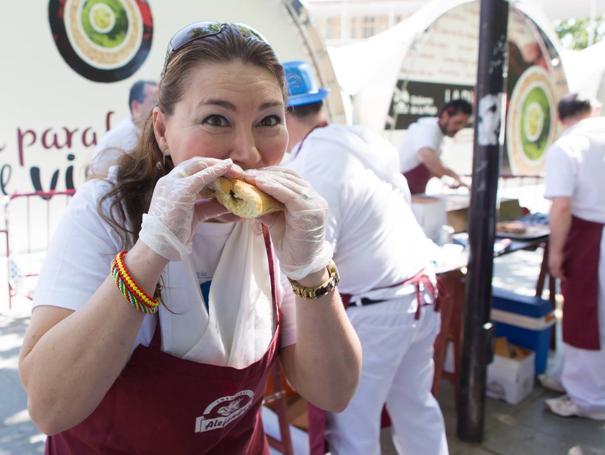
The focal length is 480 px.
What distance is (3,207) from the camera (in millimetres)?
5793

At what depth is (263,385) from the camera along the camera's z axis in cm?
148

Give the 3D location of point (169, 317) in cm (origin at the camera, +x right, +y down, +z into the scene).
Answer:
(-33, 22, 120)

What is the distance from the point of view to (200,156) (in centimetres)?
120

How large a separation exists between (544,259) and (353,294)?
128 inches

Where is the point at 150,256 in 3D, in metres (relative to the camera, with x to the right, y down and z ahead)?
(-0.33, 0.06, 1.05)

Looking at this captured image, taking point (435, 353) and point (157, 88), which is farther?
point (435, 353)

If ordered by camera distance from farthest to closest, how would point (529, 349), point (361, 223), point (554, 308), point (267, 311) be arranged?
point (554, 308)
point (529, 349)
point (361, 223)
point (267, 311)

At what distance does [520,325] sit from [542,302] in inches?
10.7

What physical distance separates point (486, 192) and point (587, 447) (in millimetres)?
1980

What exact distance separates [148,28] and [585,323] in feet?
21.5

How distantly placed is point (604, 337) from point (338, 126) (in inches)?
116

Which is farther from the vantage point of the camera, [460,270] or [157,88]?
[460,270]

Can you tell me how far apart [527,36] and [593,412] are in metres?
12.8

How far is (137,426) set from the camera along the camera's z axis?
4.01ft

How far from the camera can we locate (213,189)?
122 centimetres

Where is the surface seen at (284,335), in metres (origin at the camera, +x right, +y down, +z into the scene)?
(-0.06, 0.34, 1.53)

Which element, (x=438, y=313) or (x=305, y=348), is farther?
(x=438, y=313)

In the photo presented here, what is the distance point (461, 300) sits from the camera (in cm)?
396

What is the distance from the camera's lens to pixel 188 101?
124 cm

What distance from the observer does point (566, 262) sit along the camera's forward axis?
4.03 meters

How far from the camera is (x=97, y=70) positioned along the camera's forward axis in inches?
260

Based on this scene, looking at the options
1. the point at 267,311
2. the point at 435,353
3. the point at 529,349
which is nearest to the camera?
the point at 267,311
